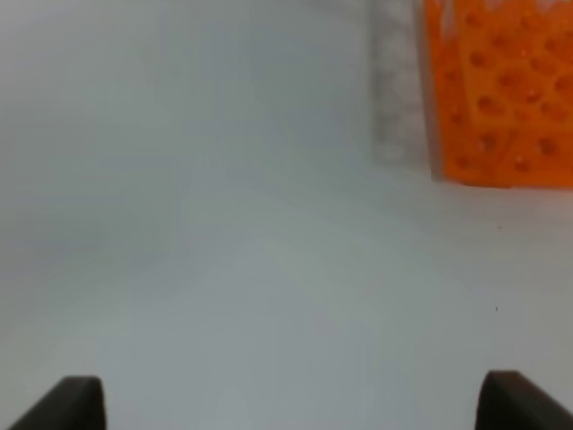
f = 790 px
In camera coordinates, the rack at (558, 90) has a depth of 48.8cm.
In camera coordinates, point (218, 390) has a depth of 38.7cm.
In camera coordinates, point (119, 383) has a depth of 38.0cm.
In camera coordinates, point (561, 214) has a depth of 49.2cm.
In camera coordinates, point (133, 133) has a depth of 47.2cm.
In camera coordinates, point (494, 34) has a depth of 50.5cm.
